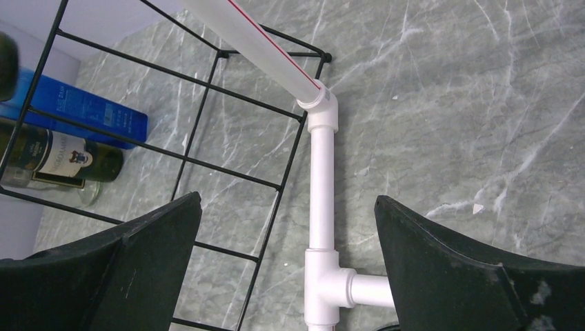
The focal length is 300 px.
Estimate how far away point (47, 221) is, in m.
0.70
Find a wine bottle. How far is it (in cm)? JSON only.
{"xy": [50, 152], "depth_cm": 47.6}
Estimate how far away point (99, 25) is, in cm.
67.6
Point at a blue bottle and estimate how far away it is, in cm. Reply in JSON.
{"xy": [59, 99], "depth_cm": 44.5}
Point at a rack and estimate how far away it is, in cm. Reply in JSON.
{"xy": [222, 53], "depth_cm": 48.1}
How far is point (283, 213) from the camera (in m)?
0.36
